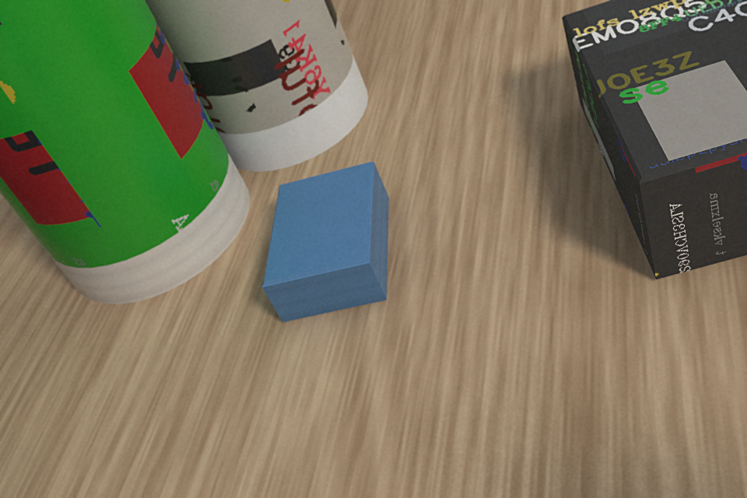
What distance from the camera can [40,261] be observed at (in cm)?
28.2

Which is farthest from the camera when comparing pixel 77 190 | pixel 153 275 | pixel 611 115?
pixel 153 275

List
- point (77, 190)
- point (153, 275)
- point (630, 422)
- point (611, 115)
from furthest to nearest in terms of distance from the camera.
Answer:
point (153, 275)
point (77, 190)
point (611, 115)
point (630, 422)

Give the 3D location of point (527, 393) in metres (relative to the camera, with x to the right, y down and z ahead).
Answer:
(0.032, 0.030, 0.184)

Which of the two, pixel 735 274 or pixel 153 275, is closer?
pixel 735 274

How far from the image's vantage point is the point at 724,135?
17.6 cm

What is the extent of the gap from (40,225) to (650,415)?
160 millimetres

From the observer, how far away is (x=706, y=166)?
0.571 ft

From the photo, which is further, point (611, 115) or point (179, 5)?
point (179, 5)

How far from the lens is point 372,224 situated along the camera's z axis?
0.219 metres

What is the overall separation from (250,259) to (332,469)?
7.9 centimetres

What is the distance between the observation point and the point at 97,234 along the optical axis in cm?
23.3

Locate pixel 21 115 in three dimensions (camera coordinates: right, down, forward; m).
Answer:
(-0.083, -0.031, 0.209)

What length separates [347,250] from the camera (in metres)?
0.213

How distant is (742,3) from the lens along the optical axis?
0.207 metres

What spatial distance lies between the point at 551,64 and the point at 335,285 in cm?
10.4

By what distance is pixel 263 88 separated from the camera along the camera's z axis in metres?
0.256

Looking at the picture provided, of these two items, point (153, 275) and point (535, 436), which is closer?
point (535, 436)

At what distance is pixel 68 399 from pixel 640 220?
0.486ft

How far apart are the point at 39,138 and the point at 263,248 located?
0.217ft

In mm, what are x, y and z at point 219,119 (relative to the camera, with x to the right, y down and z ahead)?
(-46, -39, 267)

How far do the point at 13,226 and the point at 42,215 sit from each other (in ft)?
0.266

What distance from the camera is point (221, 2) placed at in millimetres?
238
